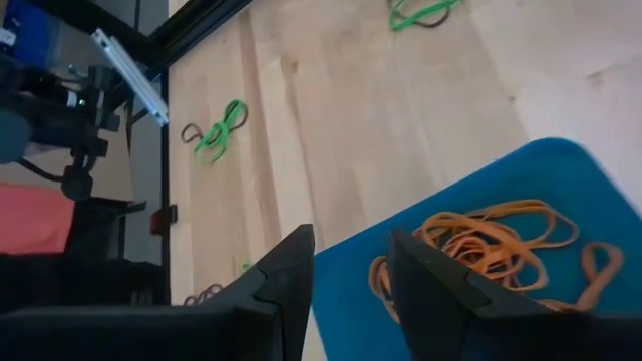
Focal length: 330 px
Which is farther from the spot the photo was taken from, the spot at pixel <626, 262> or the spot at pixel <354, 29>?

spot at pixel <354, 29>

Which is farther from the spot the photo was taken from, the spot at pixel <343, 136> or the spot at pixel <238, 140>?

spot at pixel <238, 140>

Which is farther from the spot the photo was taken from, the spot at pixel <121, 192> or the spot at pixel <394, 224>?

spot at pixel <121, 192>

I'd like the distance from the camera to the spot at pixel <84, 188>. I need it in cm. Just the number.

43.9

